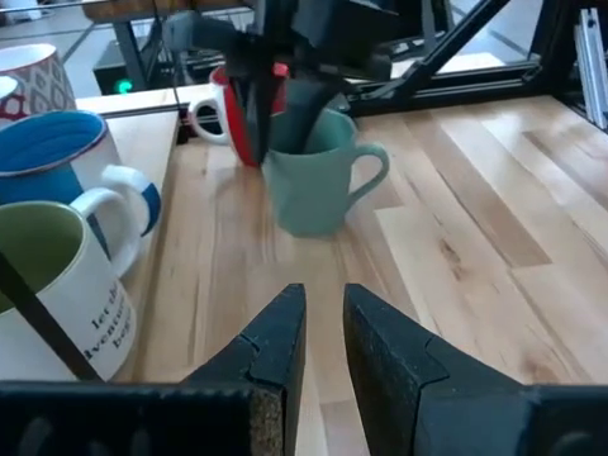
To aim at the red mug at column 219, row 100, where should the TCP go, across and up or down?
Left by 0.090 m / up by 0.037 m
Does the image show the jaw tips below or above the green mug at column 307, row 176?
Below
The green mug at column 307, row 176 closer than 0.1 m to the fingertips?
Nope
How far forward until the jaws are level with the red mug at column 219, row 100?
0.375 m
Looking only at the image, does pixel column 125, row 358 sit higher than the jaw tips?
Nope
